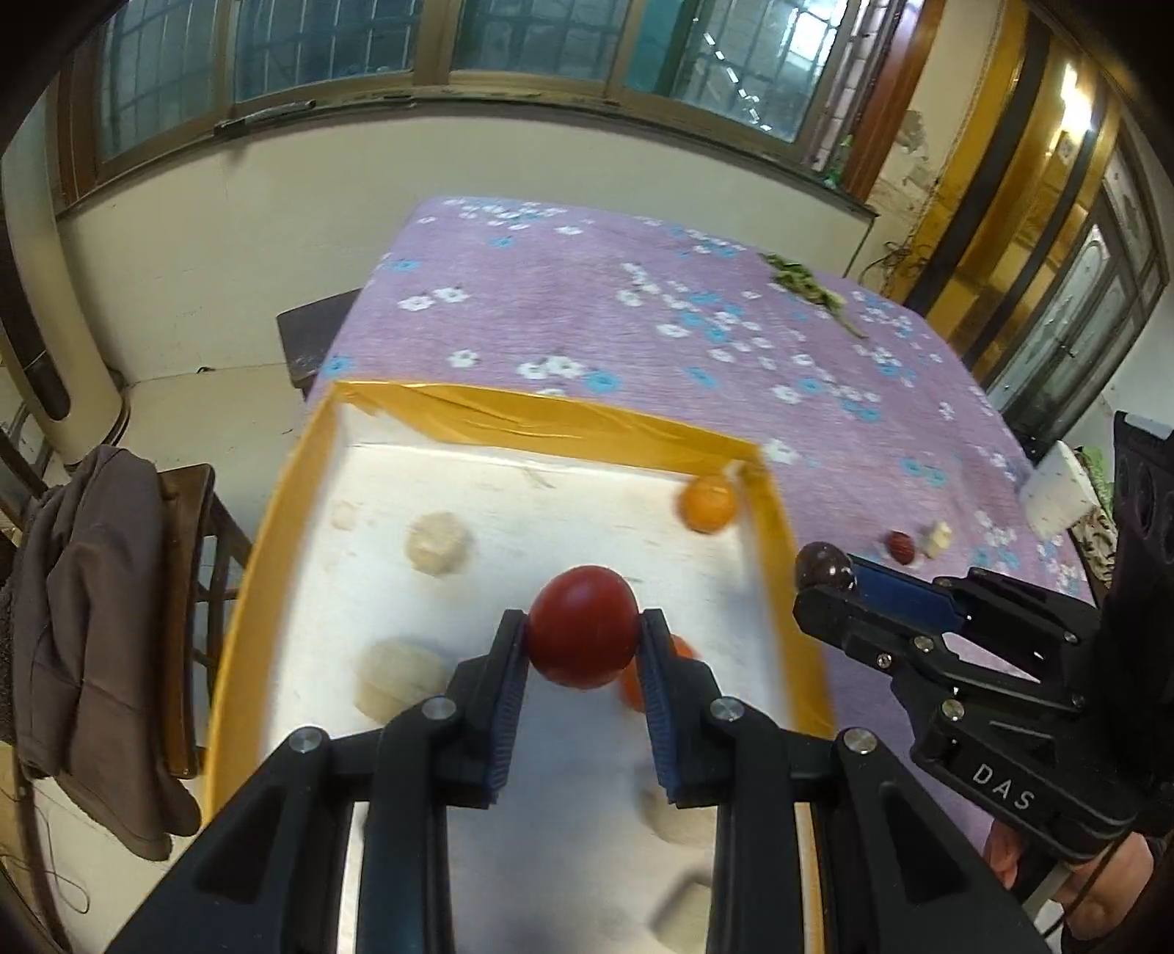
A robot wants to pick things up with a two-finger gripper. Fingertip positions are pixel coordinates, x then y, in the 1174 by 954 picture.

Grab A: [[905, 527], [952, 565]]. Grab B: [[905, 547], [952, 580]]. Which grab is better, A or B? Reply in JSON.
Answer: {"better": "A", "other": "misses"}

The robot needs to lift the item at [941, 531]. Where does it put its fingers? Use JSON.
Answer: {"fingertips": [[916, 522], [943, 567]]}

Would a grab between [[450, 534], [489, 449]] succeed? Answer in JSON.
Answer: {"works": false, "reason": "finger_hits_object"}

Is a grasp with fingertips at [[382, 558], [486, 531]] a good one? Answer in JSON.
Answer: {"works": true}

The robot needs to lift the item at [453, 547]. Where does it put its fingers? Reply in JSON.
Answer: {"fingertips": [[384, 550], [489, 543]]}

